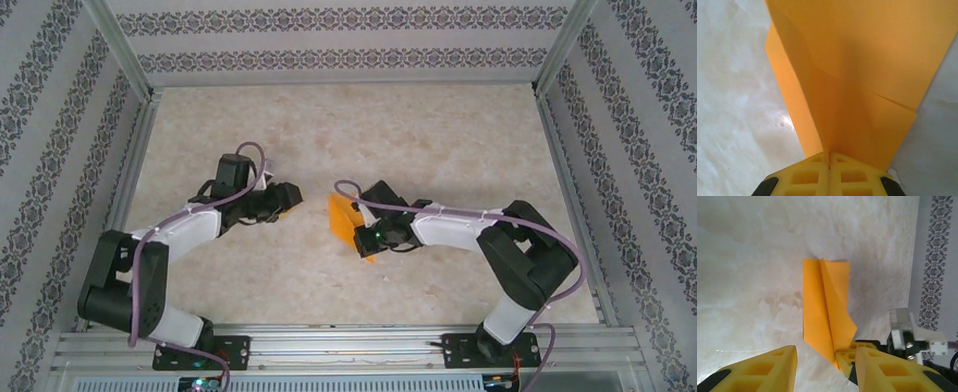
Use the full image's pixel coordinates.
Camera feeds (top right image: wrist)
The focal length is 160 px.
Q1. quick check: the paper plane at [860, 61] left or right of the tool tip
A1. Right

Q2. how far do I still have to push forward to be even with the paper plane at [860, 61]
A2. 0.016m

